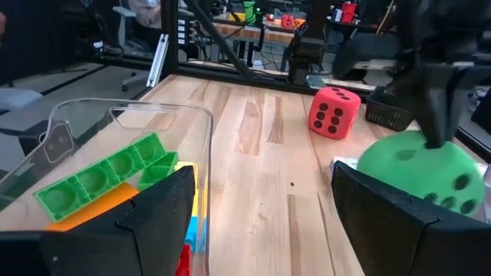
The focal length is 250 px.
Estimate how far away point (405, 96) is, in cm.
25.2
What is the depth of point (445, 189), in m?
0.224
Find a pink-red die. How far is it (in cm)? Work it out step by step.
Pixel: (336, 103)
Edge pixels: (325, 136), (341, 88)
Apparent span = √((341 − 325)² + (136 − 88)²) = 51 px
True span ≈ 9.6 cm
Distance from the camera = focal length × true span / apparent span = 250 × 9.6 / 51 = 47.1 cm
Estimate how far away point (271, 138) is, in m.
0.473
